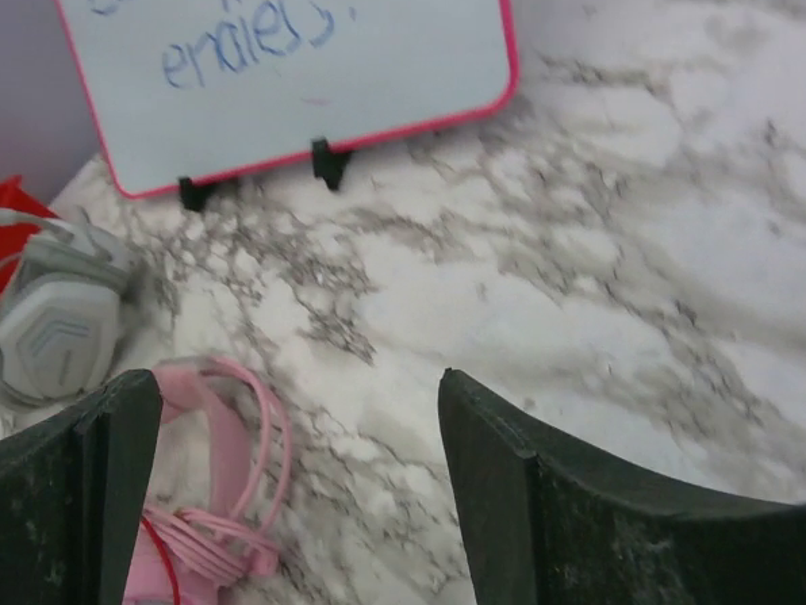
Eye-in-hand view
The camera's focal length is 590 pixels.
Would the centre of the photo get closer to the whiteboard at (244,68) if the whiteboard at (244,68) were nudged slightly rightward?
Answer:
yes
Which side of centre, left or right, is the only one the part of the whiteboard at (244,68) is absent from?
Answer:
right
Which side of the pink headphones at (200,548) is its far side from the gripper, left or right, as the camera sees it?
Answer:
left
